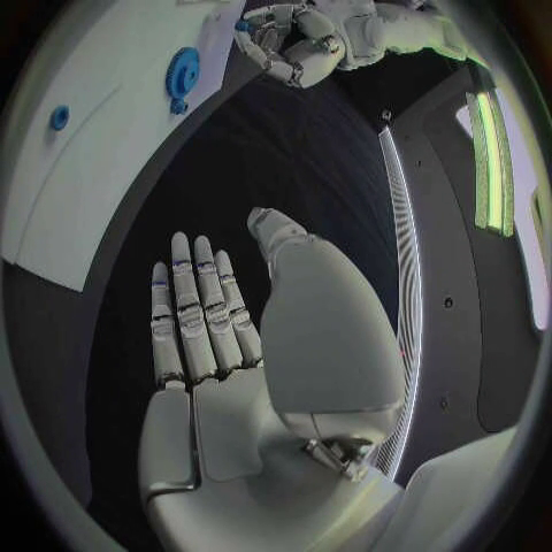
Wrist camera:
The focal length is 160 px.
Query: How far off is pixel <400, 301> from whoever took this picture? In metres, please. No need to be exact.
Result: About 1.5 meters.
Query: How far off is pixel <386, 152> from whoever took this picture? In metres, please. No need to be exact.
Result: About 1.9 meters.
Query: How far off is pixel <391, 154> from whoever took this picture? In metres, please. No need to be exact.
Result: About 1.8 meters.
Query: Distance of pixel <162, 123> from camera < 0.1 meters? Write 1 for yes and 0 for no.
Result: 0
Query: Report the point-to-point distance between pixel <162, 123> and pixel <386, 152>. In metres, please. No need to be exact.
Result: About 3.1 meters.
